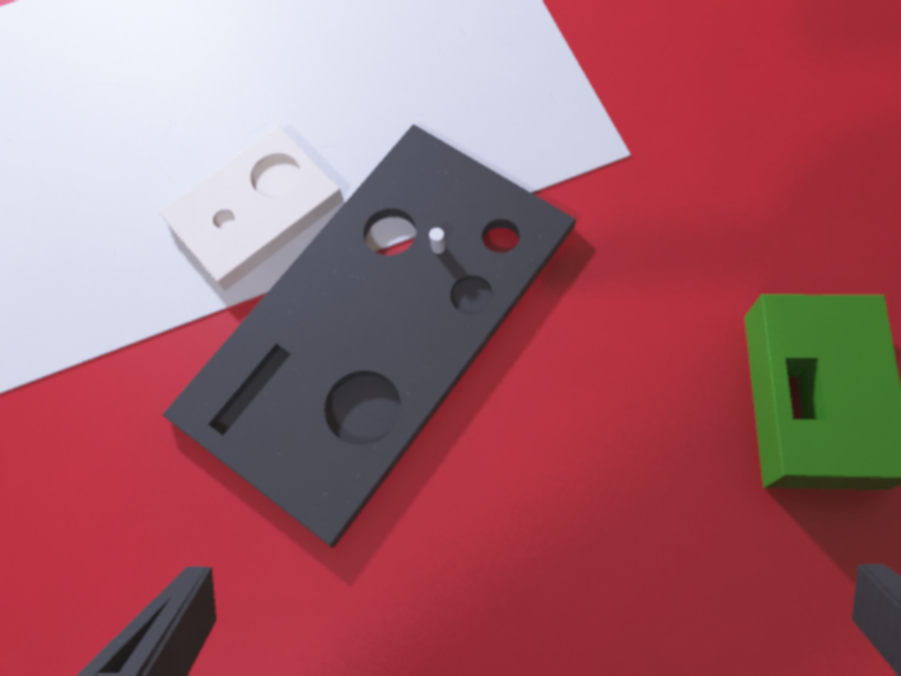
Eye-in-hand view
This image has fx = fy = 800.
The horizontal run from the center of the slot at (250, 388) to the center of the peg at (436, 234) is 102 mm.
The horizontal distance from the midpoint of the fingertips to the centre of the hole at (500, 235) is 163 mm.
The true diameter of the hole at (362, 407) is 32 mm.
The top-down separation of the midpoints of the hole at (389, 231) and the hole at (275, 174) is 62 mm.
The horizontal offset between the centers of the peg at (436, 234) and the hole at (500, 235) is 28 mm.
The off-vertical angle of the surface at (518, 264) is 90°.
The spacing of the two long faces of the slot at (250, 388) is 9 mm.
